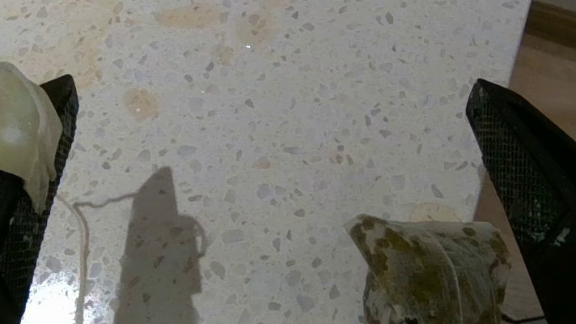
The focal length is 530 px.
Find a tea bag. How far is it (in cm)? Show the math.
Location: (436, 261)
Endpoints: (364, 301), (499, 310)
Apparent span = sqrt((499 - 364)**2 + (310 - 301)**2) = 135 px
Actual span ~ 2.9 cm
Depth = focal length * actual span / apparent span = 530 * 2.9 / 135 = 11.4 cm
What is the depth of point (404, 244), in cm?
11.9
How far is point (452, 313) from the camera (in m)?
0.110
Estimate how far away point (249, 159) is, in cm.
15.7
